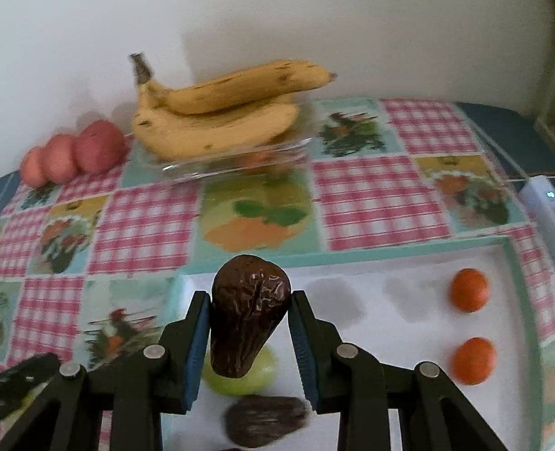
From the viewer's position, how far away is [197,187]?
0.296m

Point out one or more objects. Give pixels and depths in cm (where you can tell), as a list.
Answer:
- clear glass dish (230, 162)
- dark wrinkled avocado (248, 311): 10.4 cm
- green apple (248, 377)
- tray (385, 324): 19.0 cm

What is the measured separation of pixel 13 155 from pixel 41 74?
0.228 metres

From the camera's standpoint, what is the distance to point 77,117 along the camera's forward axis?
354 millimetres

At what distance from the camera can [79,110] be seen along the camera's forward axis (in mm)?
345

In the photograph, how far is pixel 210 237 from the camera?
250mm

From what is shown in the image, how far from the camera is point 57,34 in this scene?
0.237 metres

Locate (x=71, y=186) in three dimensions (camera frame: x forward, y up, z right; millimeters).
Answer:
(336, 60, -308)

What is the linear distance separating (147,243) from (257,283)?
0.621ft

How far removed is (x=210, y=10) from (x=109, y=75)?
17.7 cm

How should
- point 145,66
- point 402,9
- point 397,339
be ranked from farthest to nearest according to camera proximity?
point 402,9
point 145,66
point 397,339

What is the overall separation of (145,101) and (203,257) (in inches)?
6.74

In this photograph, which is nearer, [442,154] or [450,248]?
[450,248]

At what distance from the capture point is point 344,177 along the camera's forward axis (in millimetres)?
282

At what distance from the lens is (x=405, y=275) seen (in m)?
0.209

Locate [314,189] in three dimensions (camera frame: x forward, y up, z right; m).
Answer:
(0.274, 0.035, 0.037)

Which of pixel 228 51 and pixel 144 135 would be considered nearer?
pixel 144 135

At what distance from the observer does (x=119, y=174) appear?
33.4 cm
